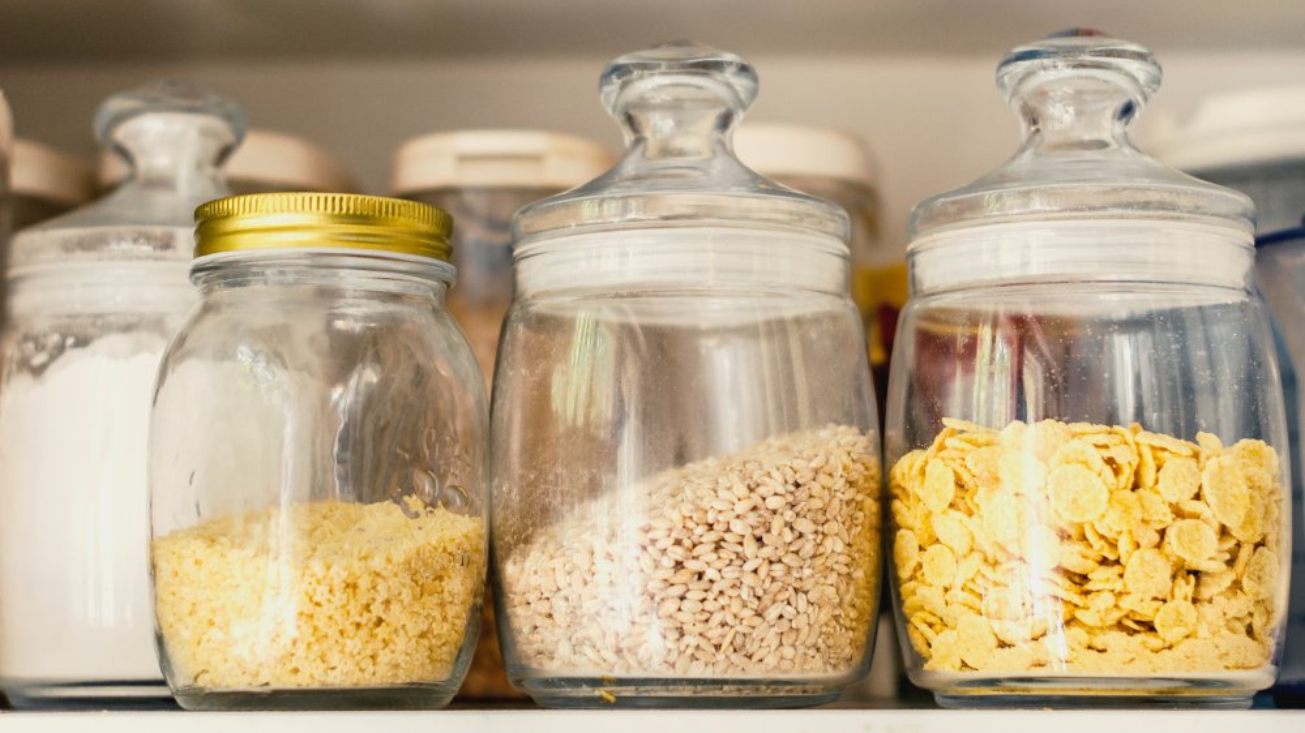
### The jar of cornflakes at pixel (1085,418) is how far from the camera? Use inches. Reply in plain English.
Maybe 22.9 in.

### The jar of barley at pixel (684,420) is how far from the camera? Use inches. Reply in plain English.
Maybe 23.4 in.

### The jar with gold lid at pixel (319,463) is how far from the camera? Use inches. Reply in plain English.
Maybe 23.4 in.

### Point (124,458) is how far from the camera? Use inches. Reply in plain English.
Maybe 24.9 in.

